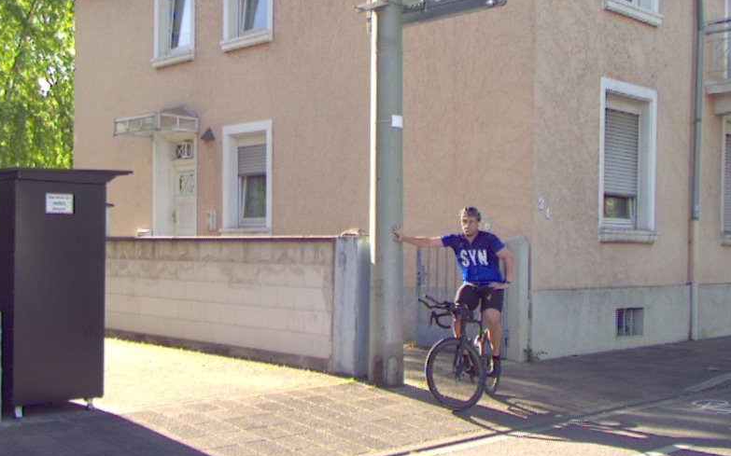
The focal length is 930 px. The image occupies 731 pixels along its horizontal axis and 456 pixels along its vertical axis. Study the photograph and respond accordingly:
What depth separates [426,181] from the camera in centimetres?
1379

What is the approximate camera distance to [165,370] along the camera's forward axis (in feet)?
31.9

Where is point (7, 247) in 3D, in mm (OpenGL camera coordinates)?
(-2911, -154, -7214)

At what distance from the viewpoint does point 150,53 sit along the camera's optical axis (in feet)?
60.3

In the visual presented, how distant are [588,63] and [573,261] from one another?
2.66 metres

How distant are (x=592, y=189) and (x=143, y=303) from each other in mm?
6490

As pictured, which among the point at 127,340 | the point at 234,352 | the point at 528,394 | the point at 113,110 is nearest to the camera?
the point at 528,394

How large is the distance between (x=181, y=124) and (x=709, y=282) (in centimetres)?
947

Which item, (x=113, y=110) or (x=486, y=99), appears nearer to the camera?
(x=486, y=99)

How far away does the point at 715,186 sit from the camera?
16681 mm

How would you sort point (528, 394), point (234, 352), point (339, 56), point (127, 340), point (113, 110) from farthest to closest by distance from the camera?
point (113, 110), point (339, 56), point (127, 340), point (234, 352), point (528, 394)

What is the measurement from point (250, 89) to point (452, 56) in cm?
428

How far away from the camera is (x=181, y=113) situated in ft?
55.7

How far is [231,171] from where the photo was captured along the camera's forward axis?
54.9ft

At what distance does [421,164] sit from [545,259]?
228cm

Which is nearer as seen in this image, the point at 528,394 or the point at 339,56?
the point at 528,394

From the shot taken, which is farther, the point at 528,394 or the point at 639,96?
the point at 639,96

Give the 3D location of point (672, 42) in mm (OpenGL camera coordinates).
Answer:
(4710, 2786, -15467)

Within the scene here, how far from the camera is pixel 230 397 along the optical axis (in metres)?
8.29

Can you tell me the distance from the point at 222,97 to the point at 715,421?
1057 cm

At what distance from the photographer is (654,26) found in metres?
15.0

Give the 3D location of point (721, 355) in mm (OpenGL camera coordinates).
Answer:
(4757, -1692, -13483)

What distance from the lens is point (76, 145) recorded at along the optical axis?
20.3 m
